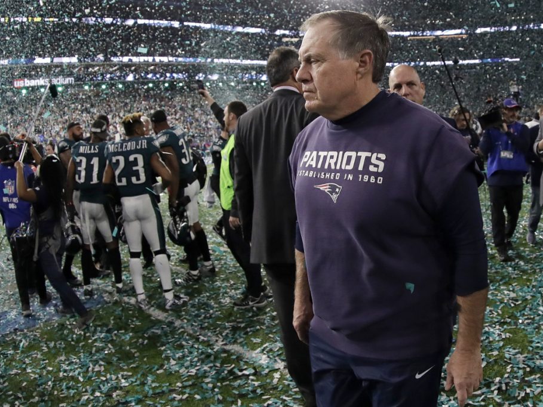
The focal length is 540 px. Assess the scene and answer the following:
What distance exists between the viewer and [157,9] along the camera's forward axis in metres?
23.5

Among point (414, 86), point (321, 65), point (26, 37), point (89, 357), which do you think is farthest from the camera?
point (26, 37)

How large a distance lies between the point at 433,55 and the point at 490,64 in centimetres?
395

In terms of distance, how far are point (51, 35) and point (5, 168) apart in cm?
1570

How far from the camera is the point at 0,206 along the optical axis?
5.62 metres

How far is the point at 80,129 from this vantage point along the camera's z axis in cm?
678

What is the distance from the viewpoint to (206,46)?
94.7 ft

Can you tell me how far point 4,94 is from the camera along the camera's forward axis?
52.8ft

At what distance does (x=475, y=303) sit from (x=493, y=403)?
1.99 metres

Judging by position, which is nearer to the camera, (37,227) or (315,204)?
(315,204)

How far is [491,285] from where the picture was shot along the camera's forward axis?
538 cm

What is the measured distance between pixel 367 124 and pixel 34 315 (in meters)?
5.05

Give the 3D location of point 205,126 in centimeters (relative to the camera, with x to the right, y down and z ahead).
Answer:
(-360, -420, 2929)

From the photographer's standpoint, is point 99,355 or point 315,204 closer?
point 315,204

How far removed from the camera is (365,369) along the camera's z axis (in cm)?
164

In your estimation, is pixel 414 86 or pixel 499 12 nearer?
pixel 414 86

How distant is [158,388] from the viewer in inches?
150

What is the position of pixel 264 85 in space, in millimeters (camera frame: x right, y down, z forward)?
(-419, -7480, 33844)

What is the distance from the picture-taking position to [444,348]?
166 cm

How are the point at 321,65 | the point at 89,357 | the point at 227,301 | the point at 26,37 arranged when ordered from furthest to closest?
the point at 26,37 → the point at 227,301 → the point at 89,357 → the point at 321,65

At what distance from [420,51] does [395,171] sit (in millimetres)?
37242

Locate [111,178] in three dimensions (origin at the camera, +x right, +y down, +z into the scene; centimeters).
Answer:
(-162, -26, 539)

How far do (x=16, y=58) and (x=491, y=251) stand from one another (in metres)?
15.4
